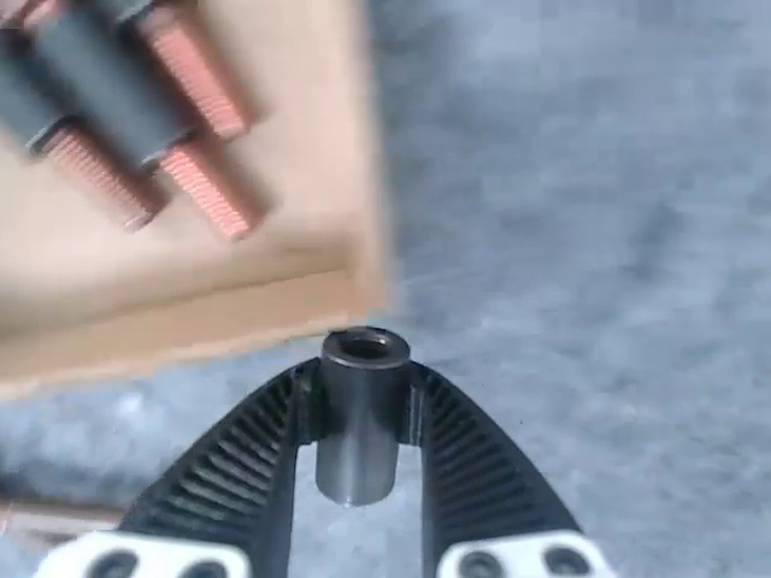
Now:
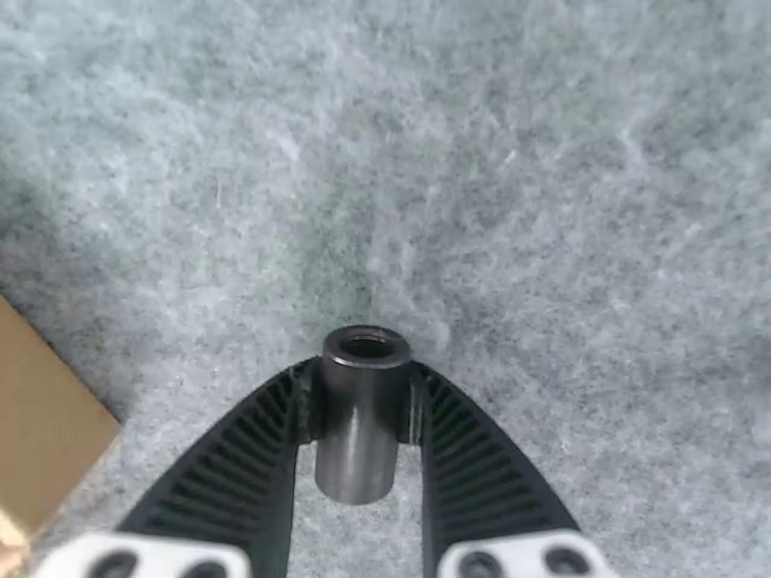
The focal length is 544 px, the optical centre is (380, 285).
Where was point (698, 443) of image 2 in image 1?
out of view
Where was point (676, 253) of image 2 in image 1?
out of view
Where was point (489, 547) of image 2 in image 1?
on the gripper
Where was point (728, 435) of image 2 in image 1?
out of view
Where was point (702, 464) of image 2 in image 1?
out of view
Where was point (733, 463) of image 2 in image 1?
out of view
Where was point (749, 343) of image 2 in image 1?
out of view
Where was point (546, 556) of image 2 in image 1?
on the gripper
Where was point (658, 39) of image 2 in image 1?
out of view
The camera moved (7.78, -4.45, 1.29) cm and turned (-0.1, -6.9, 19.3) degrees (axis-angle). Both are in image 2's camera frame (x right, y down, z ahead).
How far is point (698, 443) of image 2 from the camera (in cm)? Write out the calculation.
In image 1: out of view, so can't triangulate
Estimated depth: about 13.0 cm
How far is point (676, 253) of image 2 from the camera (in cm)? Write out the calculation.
In image 1: out of view, so can't triangulate
Estimated depth: about 11.6 cm
